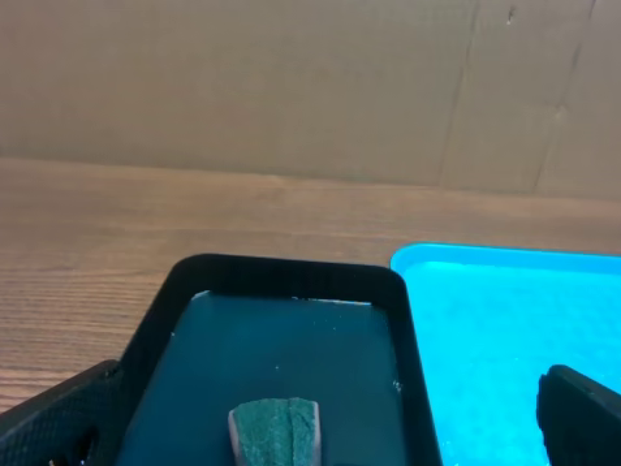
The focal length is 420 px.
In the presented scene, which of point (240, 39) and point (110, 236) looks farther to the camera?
point (240, 39)

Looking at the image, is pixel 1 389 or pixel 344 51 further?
pixel 344 51

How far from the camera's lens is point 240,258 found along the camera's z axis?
1.175 ft

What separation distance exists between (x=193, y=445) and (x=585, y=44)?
60.0cm

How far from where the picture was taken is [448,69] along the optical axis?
52.2cm

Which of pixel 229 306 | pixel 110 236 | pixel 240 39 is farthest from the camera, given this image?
pixel 240 39

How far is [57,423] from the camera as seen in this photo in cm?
7.4

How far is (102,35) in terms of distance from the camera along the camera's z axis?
1.730 feet

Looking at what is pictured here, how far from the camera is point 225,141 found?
0.58 m

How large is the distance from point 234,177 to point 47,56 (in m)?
0.27

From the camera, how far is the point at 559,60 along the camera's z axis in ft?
1.68

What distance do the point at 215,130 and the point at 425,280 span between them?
34.6cm

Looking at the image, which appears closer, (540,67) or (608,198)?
(540,67)

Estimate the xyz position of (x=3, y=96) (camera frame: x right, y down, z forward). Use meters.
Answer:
(-0.399, -0.177, 0.571)

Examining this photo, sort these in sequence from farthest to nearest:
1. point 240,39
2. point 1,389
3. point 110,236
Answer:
point 240,39 → point 110,236 → point 1,389

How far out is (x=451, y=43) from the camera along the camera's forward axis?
0.51m

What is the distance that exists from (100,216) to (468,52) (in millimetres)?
477

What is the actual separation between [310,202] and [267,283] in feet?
0.65

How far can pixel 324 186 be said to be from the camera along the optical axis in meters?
0.59

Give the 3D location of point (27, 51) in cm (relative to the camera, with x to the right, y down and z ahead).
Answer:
(-34.9, -22.5, 54.1)

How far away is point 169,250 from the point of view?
0.44m

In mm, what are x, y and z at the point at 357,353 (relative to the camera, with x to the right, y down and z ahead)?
(36, 92, 320)

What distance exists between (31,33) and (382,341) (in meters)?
0.55
